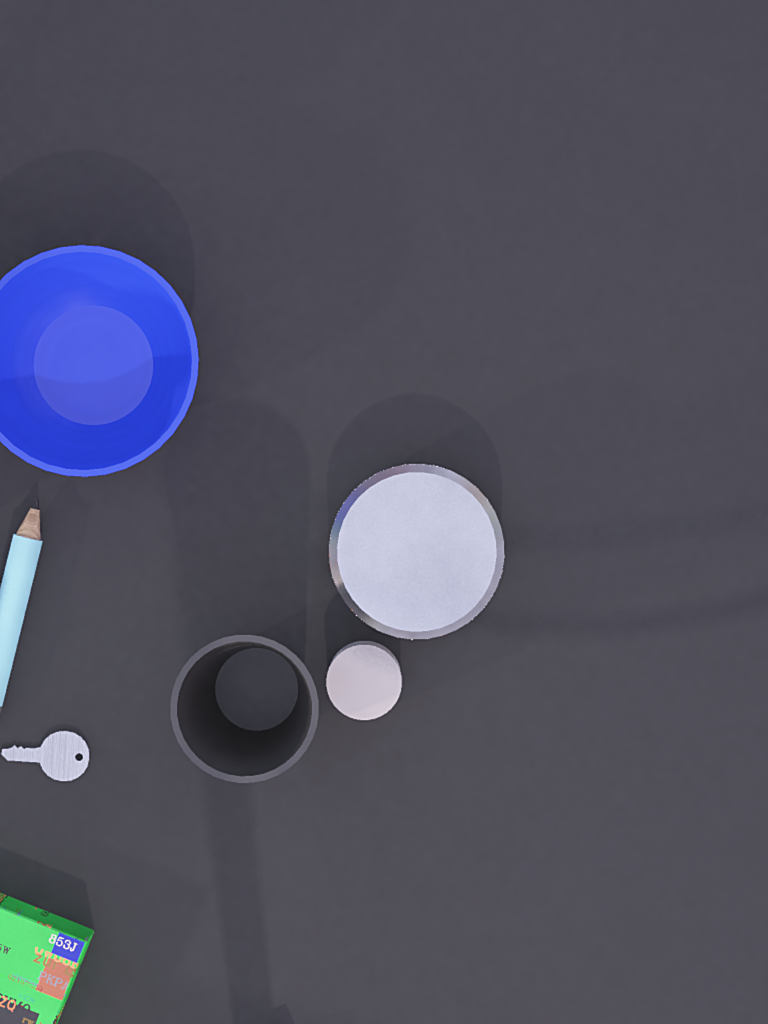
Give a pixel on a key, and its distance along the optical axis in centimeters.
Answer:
(55, 755), 108.8 centimeters

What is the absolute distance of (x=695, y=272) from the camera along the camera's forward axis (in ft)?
3.569

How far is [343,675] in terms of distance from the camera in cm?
106.3

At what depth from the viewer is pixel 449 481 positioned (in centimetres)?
105.4

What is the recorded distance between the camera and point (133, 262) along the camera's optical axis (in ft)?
3.431

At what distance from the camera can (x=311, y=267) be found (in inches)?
42.83

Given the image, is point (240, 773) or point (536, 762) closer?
point (240, 773)

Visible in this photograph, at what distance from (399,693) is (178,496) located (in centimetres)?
14.8

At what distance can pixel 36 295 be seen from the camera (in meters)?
1.072

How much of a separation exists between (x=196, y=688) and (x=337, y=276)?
218 mm

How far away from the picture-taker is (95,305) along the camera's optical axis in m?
1.084

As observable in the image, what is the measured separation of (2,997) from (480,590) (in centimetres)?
30.6

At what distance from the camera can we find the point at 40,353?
1.084 m

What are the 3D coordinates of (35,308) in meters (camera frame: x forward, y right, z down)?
(1.076, -0.171, -0.100)

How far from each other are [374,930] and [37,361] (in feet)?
1.081

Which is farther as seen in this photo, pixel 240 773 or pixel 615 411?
pixel 615 411

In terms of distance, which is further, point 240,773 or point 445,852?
point 445,852

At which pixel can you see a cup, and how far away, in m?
[244, 708], 1.087 m

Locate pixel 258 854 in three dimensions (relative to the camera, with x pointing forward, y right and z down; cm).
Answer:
(109.2, -6.3, 17.1)
